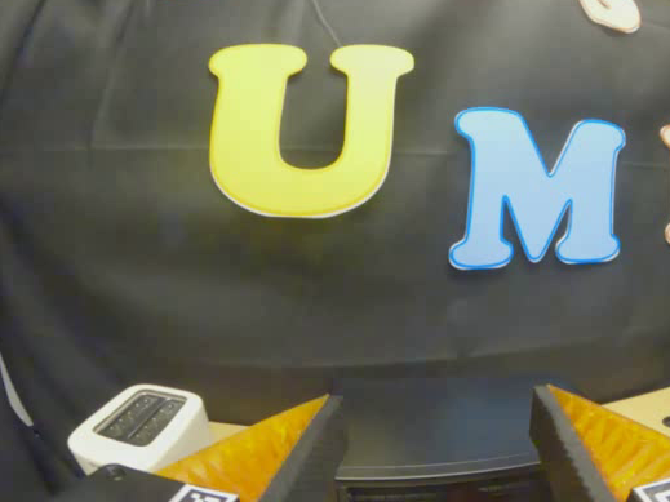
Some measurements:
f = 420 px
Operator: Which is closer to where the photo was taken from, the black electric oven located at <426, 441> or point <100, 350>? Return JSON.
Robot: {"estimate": "black electric oven located at <426, 441>"}
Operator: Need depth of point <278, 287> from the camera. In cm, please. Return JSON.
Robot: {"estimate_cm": 65.2}
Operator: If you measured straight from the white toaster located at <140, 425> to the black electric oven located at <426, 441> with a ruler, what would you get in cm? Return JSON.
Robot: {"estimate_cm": 35.3}
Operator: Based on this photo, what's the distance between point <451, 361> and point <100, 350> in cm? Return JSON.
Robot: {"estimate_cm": 65.1}
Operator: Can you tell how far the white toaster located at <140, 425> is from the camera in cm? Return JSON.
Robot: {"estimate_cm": 44.5}
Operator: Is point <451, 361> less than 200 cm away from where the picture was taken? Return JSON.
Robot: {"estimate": true}
